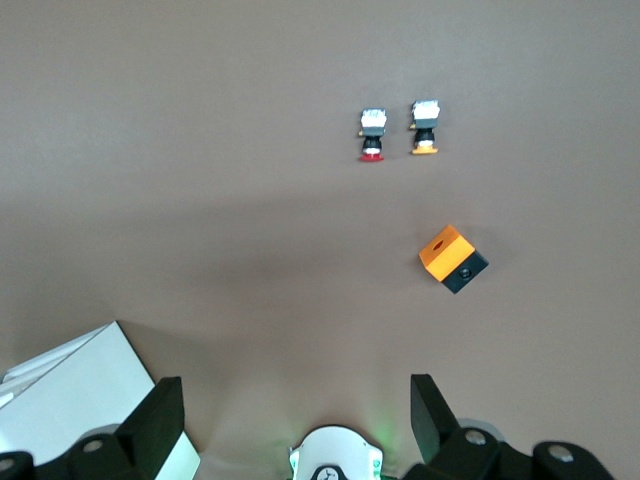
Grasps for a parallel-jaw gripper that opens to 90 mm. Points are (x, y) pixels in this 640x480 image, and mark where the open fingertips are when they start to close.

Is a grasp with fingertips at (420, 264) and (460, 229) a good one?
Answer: Yes

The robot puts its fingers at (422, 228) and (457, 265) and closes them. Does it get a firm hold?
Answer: No

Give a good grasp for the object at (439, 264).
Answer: [[433, 279], [474, 240]]

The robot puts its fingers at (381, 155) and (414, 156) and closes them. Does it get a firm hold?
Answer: No

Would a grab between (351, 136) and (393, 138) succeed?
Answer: Yes

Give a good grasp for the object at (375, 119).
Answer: [[355, 135], [389, 134]]

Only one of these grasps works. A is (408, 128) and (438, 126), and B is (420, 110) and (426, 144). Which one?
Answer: A

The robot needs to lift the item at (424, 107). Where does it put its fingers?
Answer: [[406, 128], [441, 127]]

